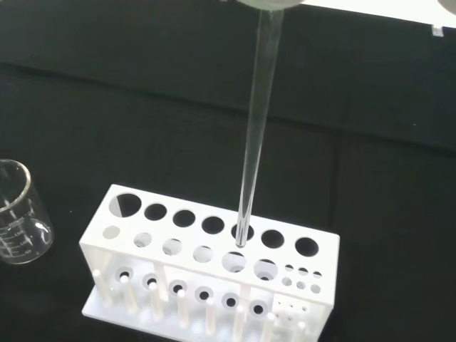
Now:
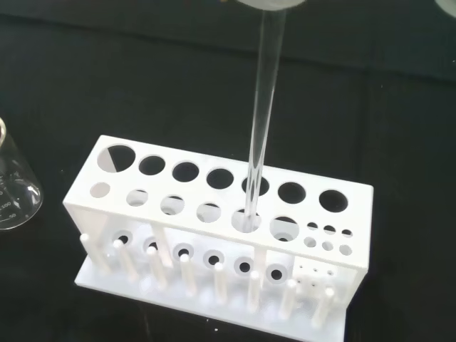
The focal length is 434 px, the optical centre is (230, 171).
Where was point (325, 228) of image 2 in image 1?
[299, 269]
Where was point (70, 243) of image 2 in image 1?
[78, 277]
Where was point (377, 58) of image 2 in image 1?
[349, 120]
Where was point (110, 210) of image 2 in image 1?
[119, 250]
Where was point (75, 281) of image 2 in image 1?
[82, 312]
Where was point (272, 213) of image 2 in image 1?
[256, 256]
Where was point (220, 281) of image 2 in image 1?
[210, 314]
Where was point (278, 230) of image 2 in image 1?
[260, 270]
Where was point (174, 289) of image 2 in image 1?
[169, 321]
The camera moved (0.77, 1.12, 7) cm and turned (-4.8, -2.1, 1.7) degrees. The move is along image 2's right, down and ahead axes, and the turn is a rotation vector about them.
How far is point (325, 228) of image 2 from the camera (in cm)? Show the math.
Match in image 1: (299, 269)
Lens distortion: small
Corrected for the turn = (299, 269) rotated by (4.8, 2.1, -1.7) degrees = (317, 230)
Disparity in x = 317 - 325 = -8 px, too small to triangulate
Depth ≈ 32.5 cm
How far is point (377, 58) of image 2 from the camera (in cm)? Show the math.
Match in image 1: (349, 120)
Lens distortion: small
Corrected for the turn = (349, 120) rotated by (4.8, 2.1, -1.7) degrees = (366, 78)
Disparity in y = 78 - 58 = 20 px
Pixels from centre = 78 - 171 = -93 px
Depth = (focal length * move down - pixels from centre * move ahead) / disparity = (434 * 1.12 - (-93) * 7) / 20 = (486.08 - (-651)) / 20 = 1137.08 / 20 = 56.9 cm
